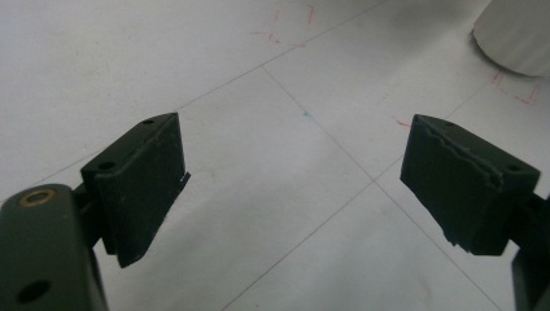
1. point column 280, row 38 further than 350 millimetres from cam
Nope.
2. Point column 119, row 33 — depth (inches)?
6.8 inches.
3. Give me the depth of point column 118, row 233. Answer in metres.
0.069 metres.
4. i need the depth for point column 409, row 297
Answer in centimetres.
11.6 centimetres.
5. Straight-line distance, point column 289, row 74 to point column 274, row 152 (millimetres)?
54 millimetres.
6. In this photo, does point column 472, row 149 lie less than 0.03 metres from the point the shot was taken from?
Nope.
